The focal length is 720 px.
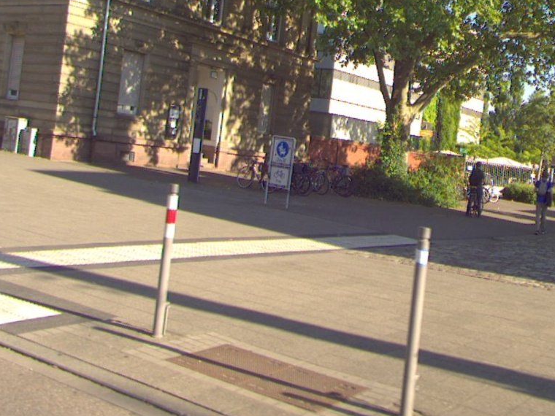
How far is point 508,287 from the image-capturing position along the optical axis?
9448 millimetres

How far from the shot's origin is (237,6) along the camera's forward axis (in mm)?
28845

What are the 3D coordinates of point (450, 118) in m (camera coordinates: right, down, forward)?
(18.44, -9.18, 75.04)

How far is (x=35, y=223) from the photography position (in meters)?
11.0

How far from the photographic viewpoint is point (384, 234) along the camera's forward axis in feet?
49.7

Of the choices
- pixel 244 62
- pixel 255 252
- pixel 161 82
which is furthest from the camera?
pixel 244 62

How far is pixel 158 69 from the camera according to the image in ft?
85.5

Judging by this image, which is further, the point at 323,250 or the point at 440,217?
the point at 440,217

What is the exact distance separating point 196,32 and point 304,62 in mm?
6716

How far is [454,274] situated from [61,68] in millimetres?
16776

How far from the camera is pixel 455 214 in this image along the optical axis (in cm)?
2385

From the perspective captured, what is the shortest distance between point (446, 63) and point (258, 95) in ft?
31.2

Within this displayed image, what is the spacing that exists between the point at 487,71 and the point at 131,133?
17.5 m

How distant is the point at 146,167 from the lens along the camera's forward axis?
25.3 meters

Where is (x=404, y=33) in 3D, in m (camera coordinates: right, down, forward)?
(3.48, -4.59, 19.16)

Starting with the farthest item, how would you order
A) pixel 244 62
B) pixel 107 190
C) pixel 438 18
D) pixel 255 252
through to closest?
pixel 244 62 → pixel 438 18 → pixel 107 190 → pixel 255 252

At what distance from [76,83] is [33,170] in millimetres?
5173

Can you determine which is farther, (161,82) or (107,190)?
(161,82)

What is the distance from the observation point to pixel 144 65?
25.8m

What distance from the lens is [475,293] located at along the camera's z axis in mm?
8753

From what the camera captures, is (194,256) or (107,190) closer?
(194,256)

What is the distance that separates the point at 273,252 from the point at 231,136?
19.1m

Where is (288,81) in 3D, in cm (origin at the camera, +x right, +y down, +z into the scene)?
(50, -538, 3167)
